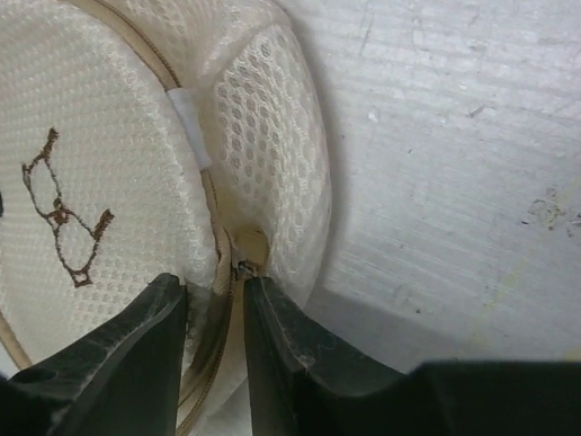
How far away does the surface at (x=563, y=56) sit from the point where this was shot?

Its depth is about 11.8 cm.

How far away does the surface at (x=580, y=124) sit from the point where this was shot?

Its depth is about 11.8 cm.

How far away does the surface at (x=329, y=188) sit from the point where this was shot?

Its depth is about 14.0 cm.

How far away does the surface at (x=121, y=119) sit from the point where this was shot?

Its depth is about 14.7 cm.

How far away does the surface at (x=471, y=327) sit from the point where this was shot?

Its depth is about 13.2 cm.

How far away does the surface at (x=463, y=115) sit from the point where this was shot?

Its depth is about 12.9 cm.

